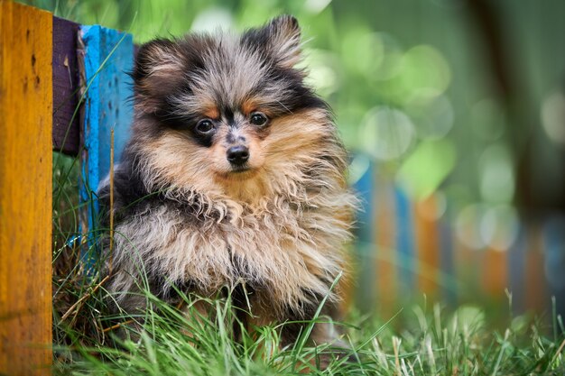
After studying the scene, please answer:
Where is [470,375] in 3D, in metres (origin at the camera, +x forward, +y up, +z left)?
(2.88, -0.71, -0.71)

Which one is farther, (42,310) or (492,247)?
(492,247)

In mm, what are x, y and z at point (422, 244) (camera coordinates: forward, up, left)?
(6605, -491, -1212)

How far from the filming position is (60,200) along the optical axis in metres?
3.38

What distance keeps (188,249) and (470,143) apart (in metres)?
5.71

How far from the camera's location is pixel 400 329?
4746 millimetres

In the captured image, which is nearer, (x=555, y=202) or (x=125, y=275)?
(x=125, y=275)

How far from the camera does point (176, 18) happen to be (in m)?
5.33

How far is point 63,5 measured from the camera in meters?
3.76

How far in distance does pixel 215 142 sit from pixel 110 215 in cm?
54

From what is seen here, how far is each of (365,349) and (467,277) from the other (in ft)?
12.3

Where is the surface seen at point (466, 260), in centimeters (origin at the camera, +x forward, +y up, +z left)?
(674, -64, -162)

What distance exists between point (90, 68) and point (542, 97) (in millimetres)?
5909

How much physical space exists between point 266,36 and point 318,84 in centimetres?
260

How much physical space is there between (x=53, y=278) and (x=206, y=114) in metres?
0.93

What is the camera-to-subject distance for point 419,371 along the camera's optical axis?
2.96 meters

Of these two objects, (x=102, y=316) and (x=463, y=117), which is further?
(x=463, y=117)

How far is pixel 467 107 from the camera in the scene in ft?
27.0

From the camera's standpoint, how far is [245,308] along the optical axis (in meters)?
3.14

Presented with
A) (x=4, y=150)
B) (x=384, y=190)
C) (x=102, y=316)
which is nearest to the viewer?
(x=4, y=150)

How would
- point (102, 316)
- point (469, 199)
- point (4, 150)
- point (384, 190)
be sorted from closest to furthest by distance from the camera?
point (4, 150) → point (102, 316) → point (384, 190) → point (469, 199)

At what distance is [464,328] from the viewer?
3635 mm

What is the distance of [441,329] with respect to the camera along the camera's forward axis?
11.4 feet
